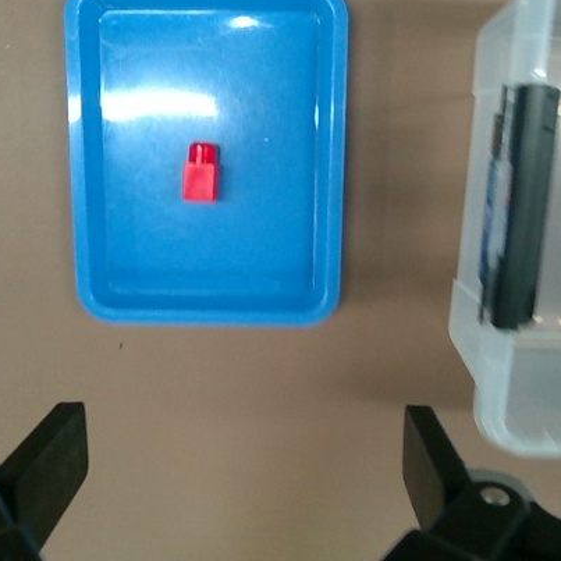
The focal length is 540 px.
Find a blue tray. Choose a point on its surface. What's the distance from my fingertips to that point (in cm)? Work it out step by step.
Where the fingertips would meet: pixel (244, 436), depth ≈ 16.4 cm
Blue tray: pixel (137, 270), depth ≈ 56.4 cm
Forward = object depth − fingertip depth = 56.4 − 16.4 = 40.0 cm
Right of the fingertips ≈ -13.8 cm
Down from the fingertips ≈ -2.3 cm
Distance = √(forward² + right² + down²) = √(40.0² + (-13.8)² + (-2.3)²) = 42.4 cm
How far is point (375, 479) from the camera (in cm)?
60.8
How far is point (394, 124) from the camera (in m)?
0.541
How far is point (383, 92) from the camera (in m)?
0.536
